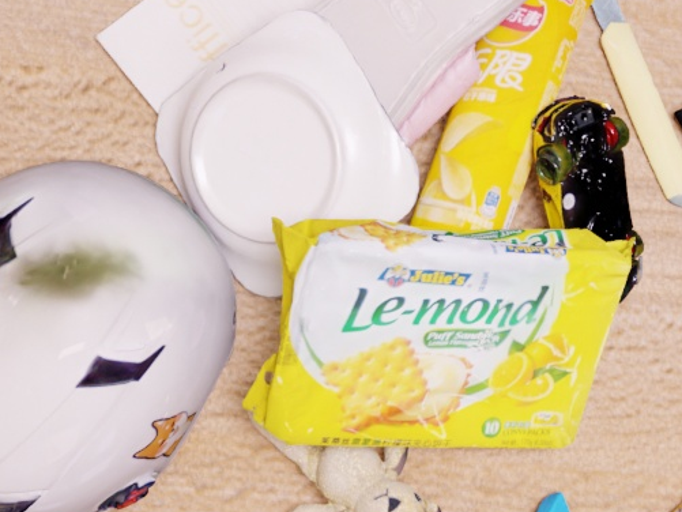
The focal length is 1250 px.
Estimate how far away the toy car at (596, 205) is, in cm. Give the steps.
Opposite edges: (599, 102), (623, 298)
True size ≈ 13.9 cm
Apparent size = √((623 − 599)² + (298 − 102)²) = 197 px
Distance from the camera = focal length × true size ÷ apparent size = 1250 × 13.9 ÷ 197 = 88.2 cm
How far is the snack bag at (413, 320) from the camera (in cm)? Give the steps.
Opposite edges: (279, 325), (606, 340)
True size ≈ 21.8 cm
Apparent size = √((606 − 279)² + (340 − 325)²) = 327 px
Distance from the camera = focal length × true size ÷ apparent size = 1250 × 21.8 ÷ 327 = 83.3 cm
